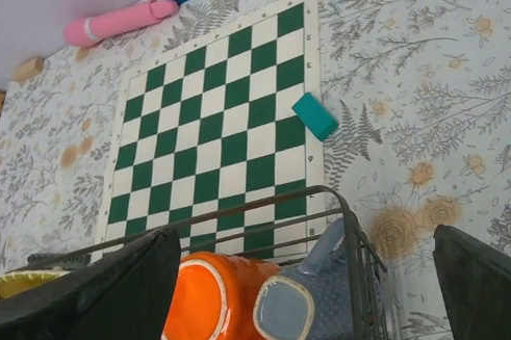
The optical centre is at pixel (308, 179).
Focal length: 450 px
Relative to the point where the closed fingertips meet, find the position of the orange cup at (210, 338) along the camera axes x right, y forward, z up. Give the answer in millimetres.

(-66, 160, -91)

